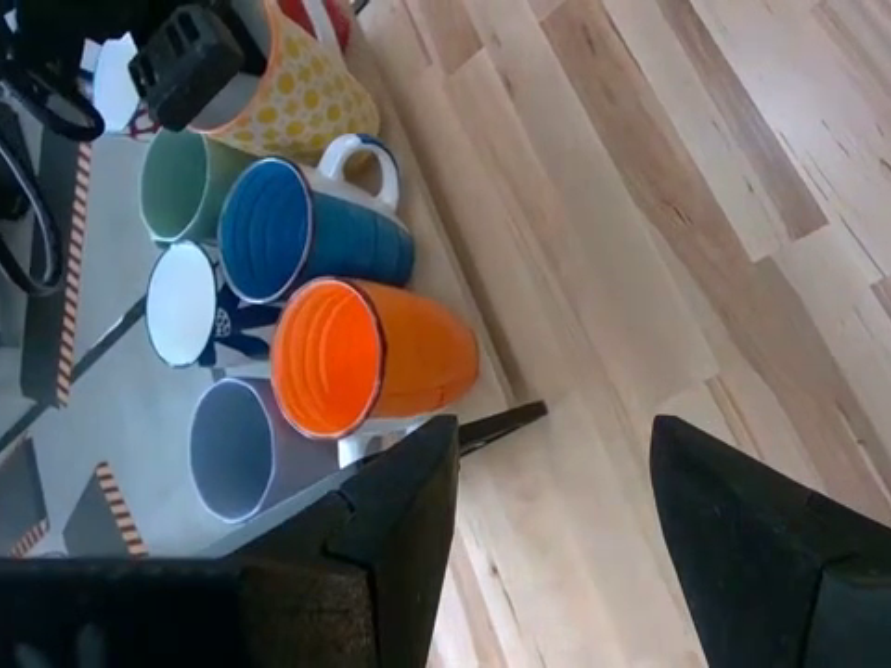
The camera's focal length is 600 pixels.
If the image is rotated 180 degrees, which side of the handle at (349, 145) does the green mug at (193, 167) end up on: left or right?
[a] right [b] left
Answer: [a]
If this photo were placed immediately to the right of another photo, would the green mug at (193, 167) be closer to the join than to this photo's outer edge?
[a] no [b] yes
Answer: [b]
